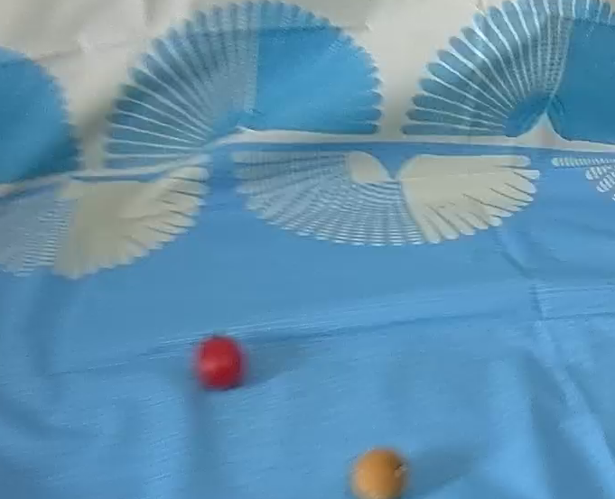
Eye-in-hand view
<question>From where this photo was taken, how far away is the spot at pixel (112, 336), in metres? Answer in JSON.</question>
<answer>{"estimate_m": 0.44}</answer>
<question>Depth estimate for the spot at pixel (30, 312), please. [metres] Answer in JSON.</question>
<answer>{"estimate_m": 0.47}</answer>
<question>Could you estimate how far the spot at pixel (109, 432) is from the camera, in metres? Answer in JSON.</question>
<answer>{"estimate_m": 0.36}</answer>
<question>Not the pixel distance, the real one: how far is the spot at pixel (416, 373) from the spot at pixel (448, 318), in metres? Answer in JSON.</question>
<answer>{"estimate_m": 0.06}</answer>
